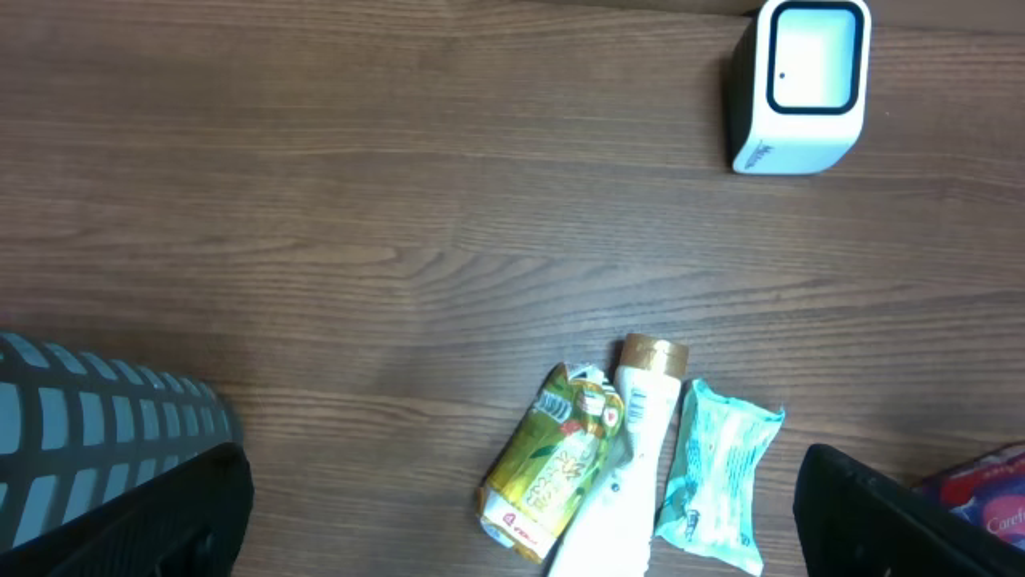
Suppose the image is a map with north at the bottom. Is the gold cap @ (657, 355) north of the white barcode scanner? yes
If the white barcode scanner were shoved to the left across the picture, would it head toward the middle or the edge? the middle
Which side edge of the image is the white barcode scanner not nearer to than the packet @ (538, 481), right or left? left
